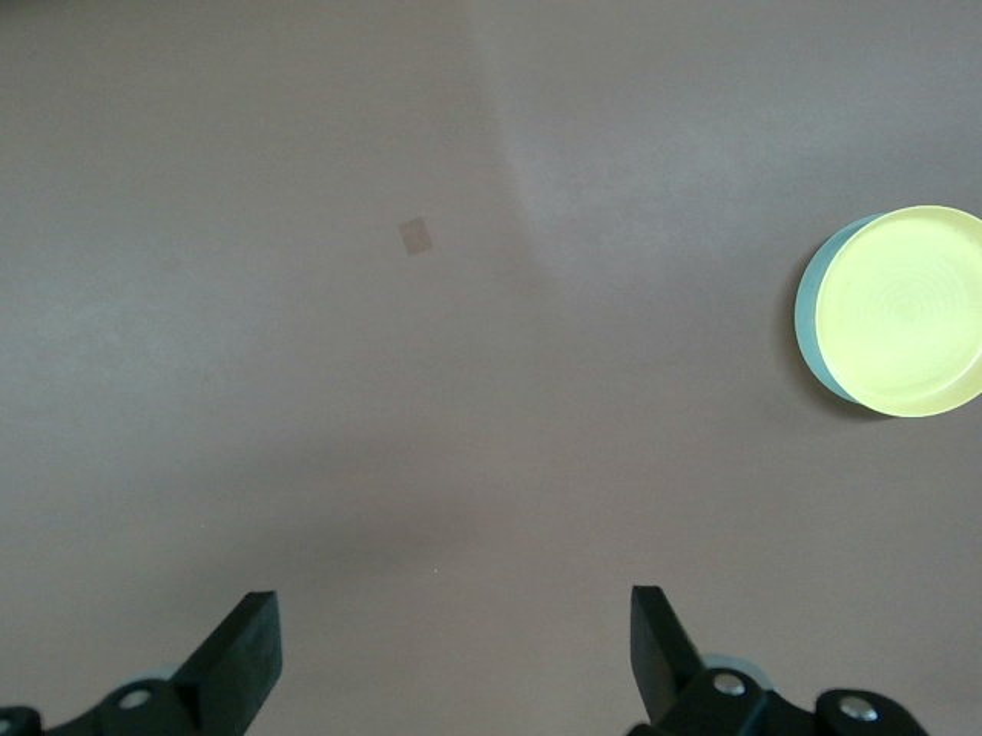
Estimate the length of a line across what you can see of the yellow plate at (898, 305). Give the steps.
True size ~ 18.5 cm
Edges: (898, 210), (898, 414)
Size in the image = 414 - 210 = 204 px
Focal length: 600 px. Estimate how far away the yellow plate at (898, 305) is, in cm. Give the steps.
Depth = focal length * true size / size in the image = 600 * 18.5 / 204 = 54.4 cm
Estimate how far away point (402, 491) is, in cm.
56.6
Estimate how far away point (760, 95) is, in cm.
53.1
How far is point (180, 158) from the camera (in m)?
0.534
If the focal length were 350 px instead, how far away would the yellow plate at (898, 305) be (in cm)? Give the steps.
Depth = focal length * true size / size in the image = 350 * 18.5 / 204 = 31.7 cm
